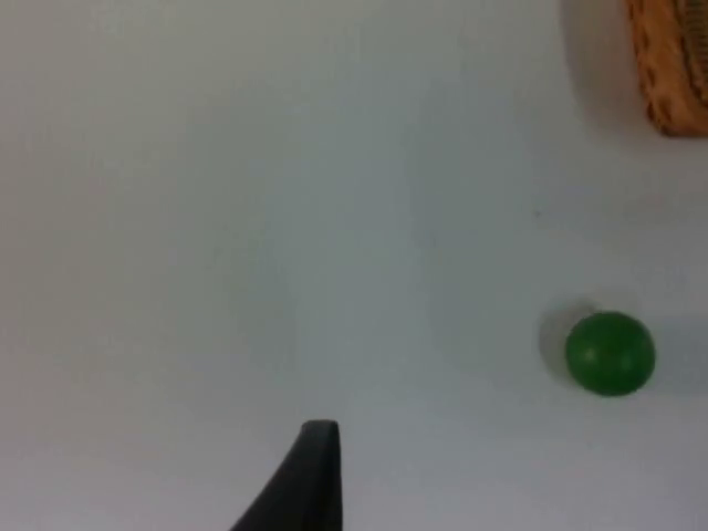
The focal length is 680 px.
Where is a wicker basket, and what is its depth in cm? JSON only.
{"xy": [669, 28], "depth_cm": 37.3}
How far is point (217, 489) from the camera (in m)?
0.330
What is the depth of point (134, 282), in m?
0.345
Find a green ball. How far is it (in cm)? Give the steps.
Location: (611, 354)
Edges: (610, 312), (610, 395)
Apparent span = 395 - 312 = 83 px
Real span ≈ 4.1 cm
Distance from the camera = focal length * real span / apparent span = 680 * 4.1 / 83 = 33.6 cm
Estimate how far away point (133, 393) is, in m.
0.333
